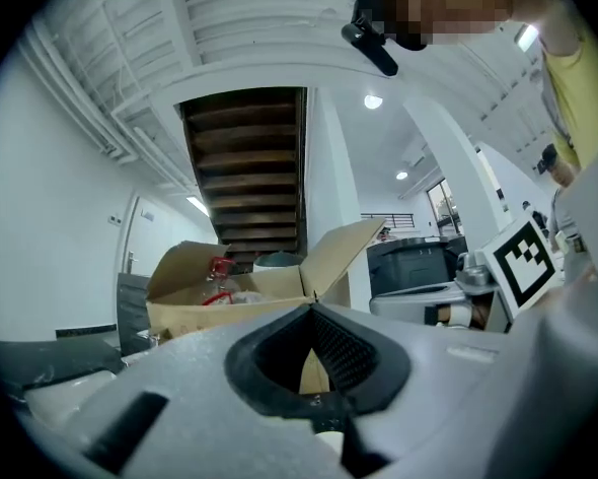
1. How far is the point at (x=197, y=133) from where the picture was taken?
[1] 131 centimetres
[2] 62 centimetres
[1]
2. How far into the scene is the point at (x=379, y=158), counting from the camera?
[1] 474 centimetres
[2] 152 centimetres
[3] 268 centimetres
[1]
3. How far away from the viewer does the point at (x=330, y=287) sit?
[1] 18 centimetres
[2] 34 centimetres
[2]
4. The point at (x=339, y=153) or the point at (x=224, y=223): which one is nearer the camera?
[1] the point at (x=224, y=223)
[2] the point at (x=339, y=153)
[2]
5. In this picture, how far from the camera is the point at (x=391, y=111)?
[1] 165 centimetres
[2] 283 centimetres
[2]
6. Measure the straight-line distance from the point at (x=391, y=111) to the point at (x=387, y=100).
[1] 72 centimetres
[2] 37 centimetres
[2]
